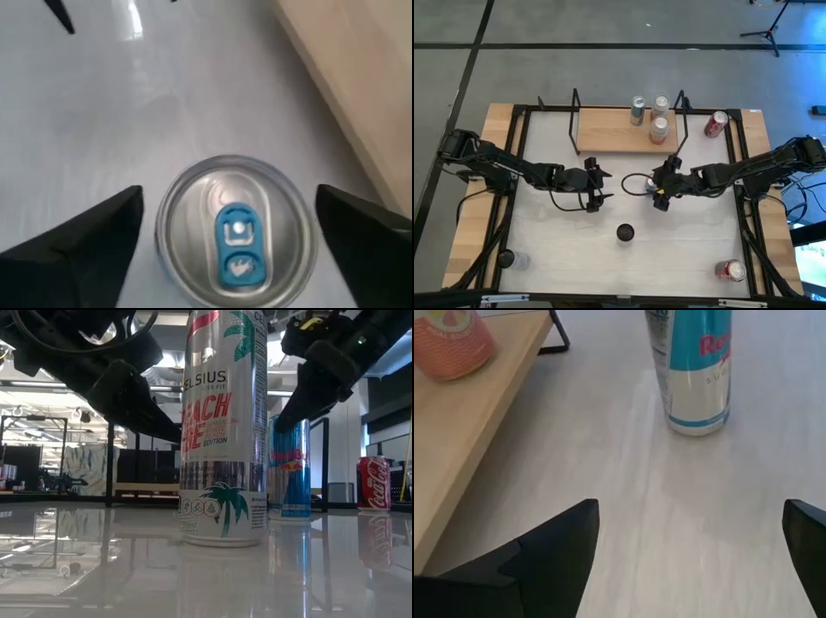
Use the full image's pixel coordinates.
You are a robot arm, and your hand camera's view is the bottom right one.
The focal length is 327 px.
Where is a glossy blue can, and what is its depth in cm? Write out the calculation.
Position in the image: (694, 354)
Endpoints: (653, 356), (730, 356)
Size in the image = 730 - 653 = 77 px
Actual size ≈ 4.8 cm
Distance = focal length × actual size / size in the image = 327 × 4.8 / 77 = 20.4 cm
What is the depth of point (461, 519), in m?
0.24
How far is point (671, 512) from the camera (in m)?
0.22
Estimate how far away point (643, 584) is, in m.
0.19
